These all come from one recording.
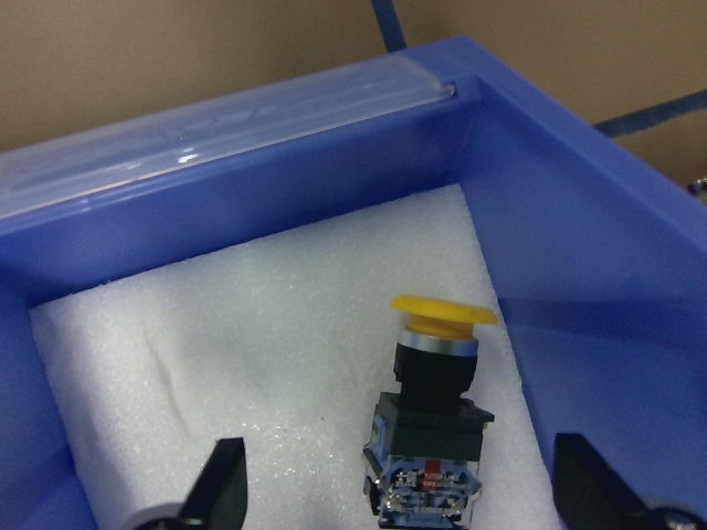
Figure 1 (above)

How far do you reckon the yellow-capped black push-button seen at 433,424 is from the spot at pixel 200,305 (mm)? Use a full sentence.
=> A string stretched from the yellow-capped black push-button seen at 433,424 to the spot at pixel 200,305 would measure 95 mm.
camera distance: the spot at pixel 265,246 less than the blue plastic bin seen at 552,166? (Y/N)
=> N.
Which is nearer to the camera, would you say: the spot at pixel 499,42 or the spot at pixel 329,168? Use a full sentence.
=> Between the spot at pixel 499,42 and the spot at pixel 329,168, the lens is nearest to the spot at pixel 329,168.
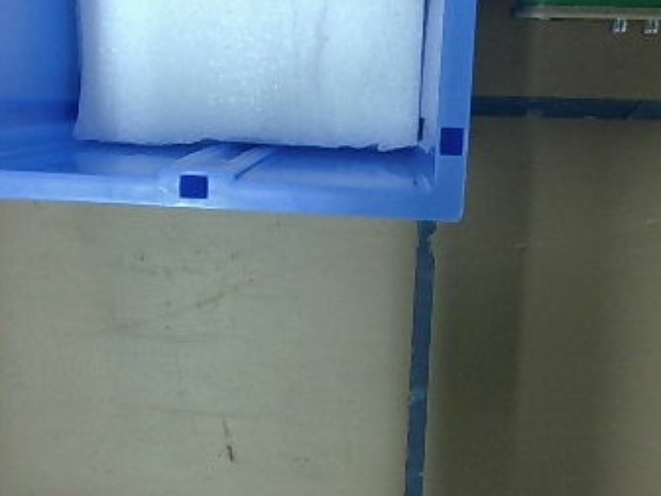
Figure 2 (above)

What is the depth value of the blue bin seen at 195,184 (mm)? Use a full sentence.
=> The blue bin seen at 195,184 is at a depth of 337 mm.
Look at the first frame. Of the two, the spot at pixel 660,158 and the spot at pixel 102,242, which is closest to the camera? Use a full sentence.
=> When the spot at pixel 660,158 and the spot at pixel 102,242 are compared by distance to the camera, the closer is the spot at pixel 102,242.
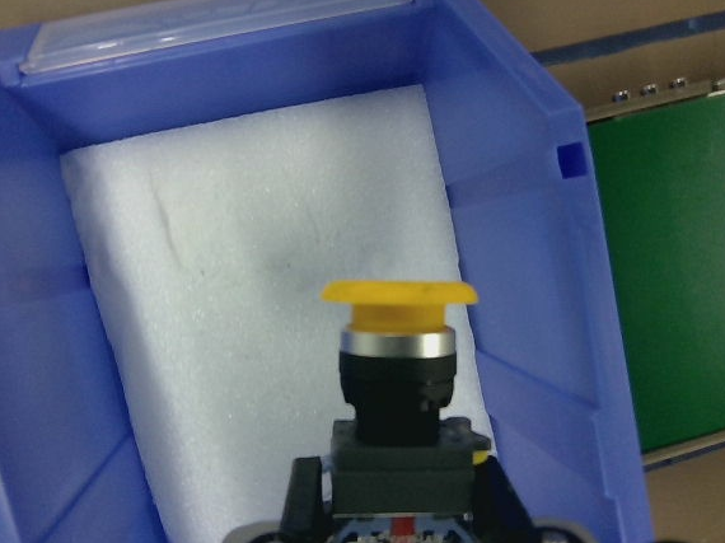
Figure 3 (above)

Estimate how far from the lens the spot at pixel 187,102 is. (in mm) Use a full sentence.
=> The camera's distance to the spot at pixel 187,102 comes out to 260 mm.
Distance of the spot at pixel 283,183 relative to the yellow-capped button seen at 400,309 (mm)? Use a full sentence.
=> Measured in 3D, the distance from the yellow-capped button seen at 400,309 to the spot at pixel 283,183 is 155 mm.
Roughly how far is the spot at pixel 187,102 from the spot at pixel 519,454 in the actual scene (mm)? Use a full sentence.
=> The 3D distance between the spot at pixel 187,102 and the spot at pixel 519,454 comes to 216 mm.
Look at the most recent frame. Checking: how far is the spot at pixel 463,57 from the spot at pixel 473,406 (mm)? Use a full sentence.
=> Going straight from the spot at pixel 463,57 to the spot at pixel 473,406 covers 163 mm.
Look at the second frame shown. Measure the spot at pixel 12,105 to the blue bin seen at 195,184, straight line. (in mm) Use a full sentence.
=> The 3D distance between the spot at pixel 12,105 and the blue bin seen at 195,184 comes to 102 mm.
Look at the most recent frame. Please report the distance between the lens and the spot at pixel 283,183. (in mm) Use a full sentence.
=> The depth of the spot at pixel 283,183 is 277 mm.
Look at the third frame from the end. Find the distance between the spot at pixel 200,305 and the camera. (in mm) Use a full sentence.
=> The spot at pixel 200,305 appears at a camera distance of 193 mm.
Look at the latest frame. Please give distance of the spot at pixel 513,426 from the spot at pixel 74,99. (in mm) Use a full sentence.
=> The distance of the spot at pixel 513,426 from the spot at pixel 74,99 is about 234 mm.
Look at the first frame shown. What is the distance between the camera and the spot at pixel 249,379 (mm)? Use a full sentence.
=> Relative to the camera, the spot at pixel 249,379 sits at a depth of 194 mm.
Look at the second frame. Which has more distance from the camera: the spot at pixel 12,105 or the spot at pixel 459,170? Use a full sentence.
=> Of the spot at pixel 459,170 and the spot at pixel 12,105, the one farther from the camera is the spot at pixel 12,105.
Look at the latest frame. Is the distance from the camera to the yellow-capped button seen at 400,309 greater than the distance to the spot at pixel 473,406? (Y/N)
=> N.
